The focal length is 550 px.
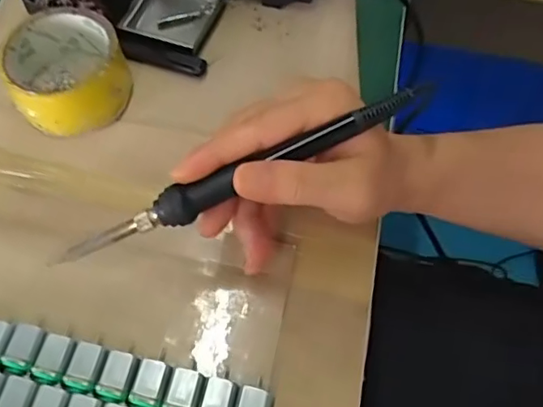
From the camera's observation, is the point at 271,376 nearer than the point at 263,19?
Yes

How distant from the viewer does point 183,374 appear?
0.31 m

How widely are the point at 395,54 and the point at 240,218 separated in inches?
10.68

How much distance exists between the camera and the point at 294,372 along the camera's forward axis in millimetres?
330

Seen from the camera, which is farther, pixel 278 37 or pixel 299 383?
pixel 278 37

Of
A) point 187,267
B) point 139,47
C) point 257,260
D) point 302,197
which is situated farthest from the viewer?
point 139,47

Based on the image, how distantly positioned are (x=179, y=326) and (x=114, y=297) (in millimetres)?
46

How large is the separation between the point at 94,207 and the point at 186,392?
14.1cm

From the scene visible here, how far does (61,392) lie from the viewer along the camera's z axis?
30.6cm

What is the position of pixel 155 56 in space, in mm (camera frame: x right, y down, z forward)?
(-93, -118, 430)

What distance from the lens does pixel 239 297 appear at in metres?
0.34

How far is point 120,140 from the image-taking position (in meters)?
0.40

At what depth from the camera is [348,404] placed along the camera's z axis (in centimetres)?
32.5

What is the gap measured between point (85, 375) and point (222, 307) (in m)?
0.09

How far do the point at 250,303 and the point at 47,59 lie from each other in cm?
25.6

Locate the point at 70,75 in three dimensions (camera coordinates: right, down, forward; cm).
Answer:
(-16.0, -10.2, 42.6)

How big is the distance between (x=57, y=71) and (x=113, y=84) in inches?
2.68

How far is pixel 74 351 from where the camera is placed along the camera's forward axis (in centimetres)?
31.7

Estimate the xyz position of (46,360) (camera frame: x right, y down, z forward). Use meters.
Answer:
(-0.129, 0.090, 0.313)

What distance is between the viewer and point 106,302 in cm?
34.4

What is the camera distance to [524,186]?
0.38 m

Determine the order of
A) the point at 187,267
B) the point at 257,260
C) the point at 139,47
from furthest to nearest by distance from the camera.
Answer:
the point at 139,47 → the point at 187,267 → the point at 257,260

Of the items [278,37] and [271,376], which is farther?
[278,37]
